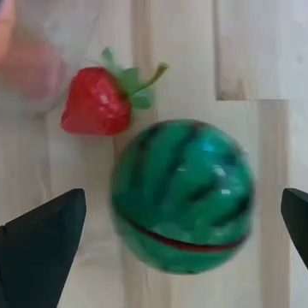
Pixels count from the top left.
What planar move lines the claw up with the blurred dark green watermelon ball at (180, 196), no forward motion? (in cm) 0.5 centimeters to the left and 0.6 centimeters up in the end effector's frame.
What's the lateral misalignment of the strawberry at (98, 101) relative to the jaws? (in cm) 3.8 centimeters to the left or so.
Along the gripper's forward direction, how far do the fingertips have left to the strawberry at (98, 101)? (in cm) 2.0 centimeters along the approach axis.
